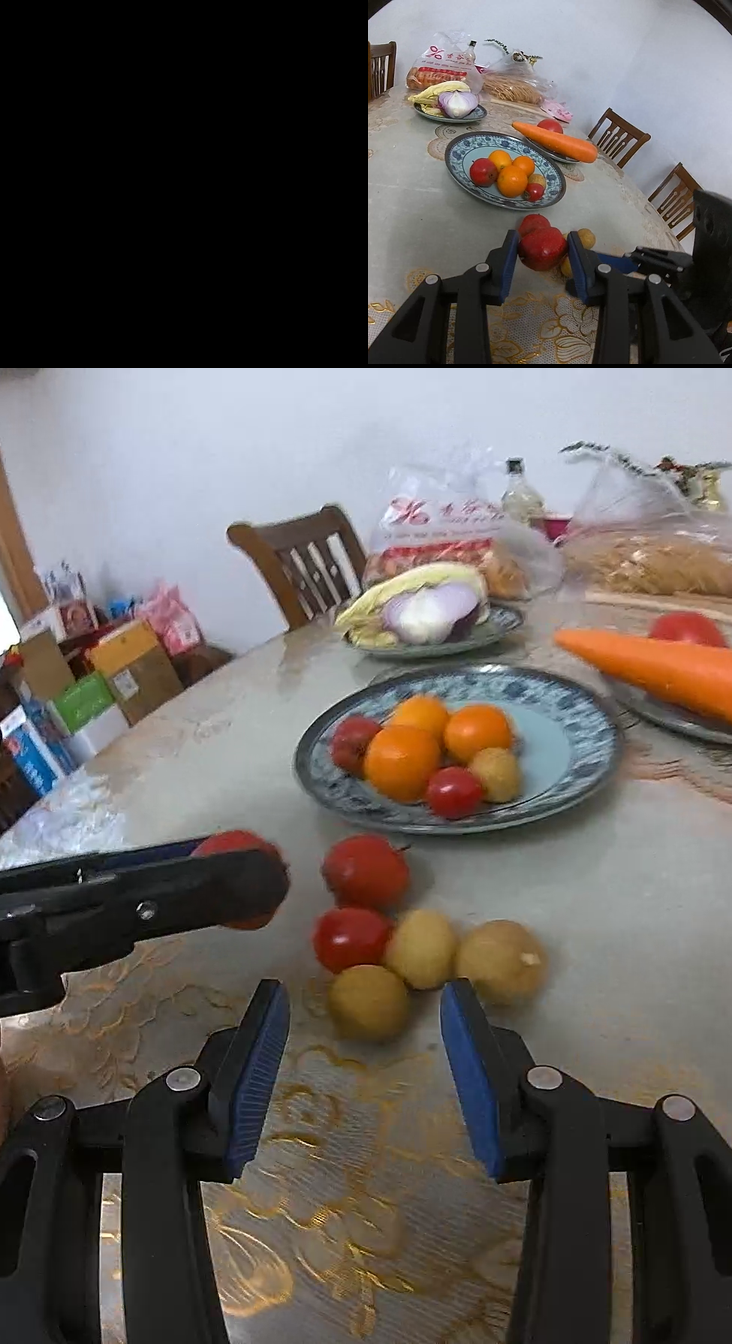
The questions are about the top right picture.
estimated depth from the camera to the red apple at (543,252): 10.0cm
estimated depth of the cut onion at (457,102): 27.1cm
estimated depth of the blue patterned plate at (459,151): 21.3cm
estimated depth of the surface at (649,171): 112.5cm
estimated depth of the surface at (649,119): 112.9cm
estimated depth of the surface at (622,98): 133.4cm
